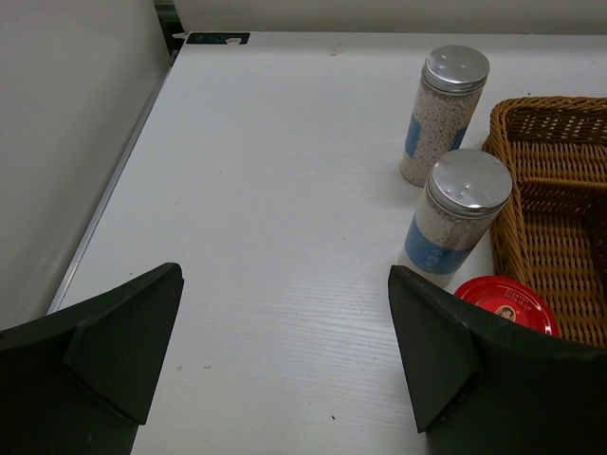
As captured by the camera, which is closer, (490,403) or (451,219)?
(490,403)

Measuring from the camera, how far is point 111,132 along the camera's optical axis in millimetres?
546

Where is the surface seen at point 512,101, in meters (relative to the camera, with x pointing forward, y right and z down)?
(0.429, 0.251, -0.150)

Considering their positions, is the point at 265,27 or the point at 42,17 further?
the point at 265,27

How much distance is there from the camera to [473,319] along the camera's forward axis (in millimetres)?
88

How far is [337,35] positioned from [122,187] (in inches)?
16.65

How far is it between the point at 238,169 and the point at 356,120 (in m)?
0.176

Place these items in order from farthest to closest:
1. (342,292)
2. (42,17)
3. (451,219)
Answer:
(42,17) → (342,292) → (451,219)

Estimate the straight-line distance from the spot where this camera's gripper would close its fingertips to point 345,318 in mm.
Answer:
243

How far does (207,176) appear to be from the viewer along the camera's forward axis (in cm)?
48.4

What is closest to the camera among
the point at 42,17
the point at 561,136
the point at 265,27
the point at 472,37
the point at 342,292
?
the point at 342,292

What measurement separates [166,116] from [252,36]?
0.220 m

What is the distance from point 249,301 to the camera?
15.41 inches

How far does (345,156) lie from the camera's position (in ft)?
1.586

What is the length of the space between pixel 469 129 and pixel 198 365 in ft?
1.443

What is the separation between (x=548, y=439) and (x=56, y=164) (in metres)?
0.528

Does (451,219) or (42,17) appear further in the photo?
(42,17)

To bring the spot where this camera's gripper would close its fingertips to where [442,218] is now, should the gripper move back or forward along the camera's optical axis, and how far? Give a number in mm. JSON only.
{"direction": "forward", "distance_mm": 131}

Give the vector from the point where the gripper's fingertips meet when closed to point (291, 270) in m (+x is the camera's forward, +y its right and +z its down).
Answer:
(0.257, 0.000, 0.026)

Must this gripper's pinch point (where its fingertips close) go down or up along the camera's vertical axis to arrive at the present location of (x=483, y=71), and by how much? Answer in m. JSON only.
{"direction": "up", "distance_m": 0.159}

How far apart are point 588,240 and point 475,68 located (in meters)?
0.224

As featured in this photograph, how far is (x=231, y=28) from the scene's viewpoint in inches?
26.17

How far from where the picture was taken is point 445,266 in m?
0.334

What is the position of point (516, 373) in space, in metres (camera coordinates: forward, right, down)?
(0.062, 0.037, 0.024)

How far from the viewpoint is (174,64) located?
61.4 centimetres

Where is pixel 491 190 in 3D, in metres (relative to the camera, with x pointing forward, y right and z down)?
(0.262, 0.139, -0.029)

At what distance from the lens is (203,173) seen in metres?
0.487
